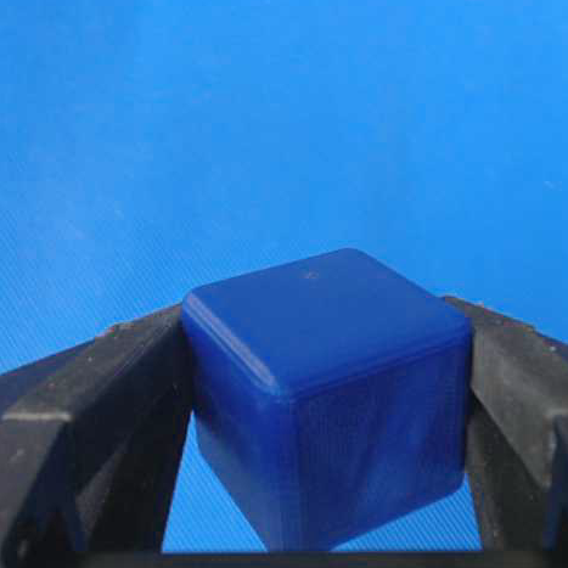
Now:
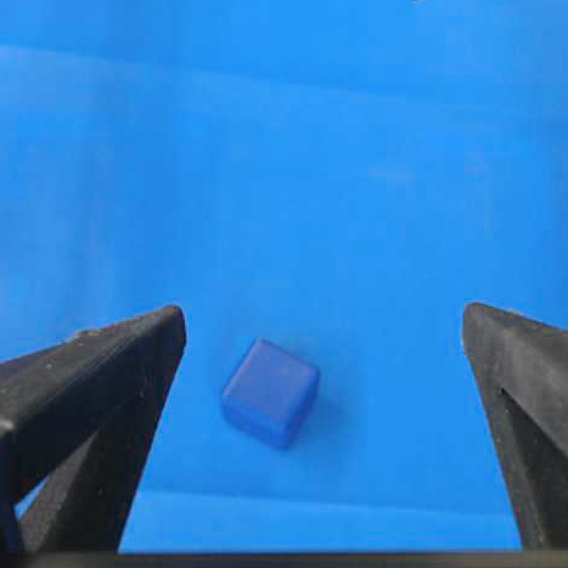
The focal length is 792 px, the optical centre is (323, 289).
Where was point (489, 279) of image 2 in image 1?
out of view
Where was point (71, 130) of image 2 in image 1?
out of view
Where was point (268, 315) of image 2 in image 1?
[243, 265]
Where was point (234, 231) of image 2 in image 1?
[183, 86]
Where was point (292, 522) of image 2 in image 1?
out of view
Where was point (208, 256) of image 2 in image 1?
[130, 135]
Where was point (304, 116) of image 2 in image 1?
out of view
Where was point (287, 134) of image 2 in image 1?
out of view
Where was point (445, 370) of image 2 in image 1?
out of view
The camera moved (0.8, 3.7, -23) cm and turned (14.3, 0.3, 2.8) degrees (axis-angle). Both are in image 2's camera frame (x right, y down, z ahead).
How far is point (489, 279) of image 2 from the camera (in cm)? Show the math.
In image 1: out of view, so can't triangulate
Depth by eye ≈ 48.2 cm
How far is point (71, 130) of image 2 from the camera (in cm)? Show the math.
In image 1: out of view, so can't triangulate
Depth by eye ≈ 50.3 cm
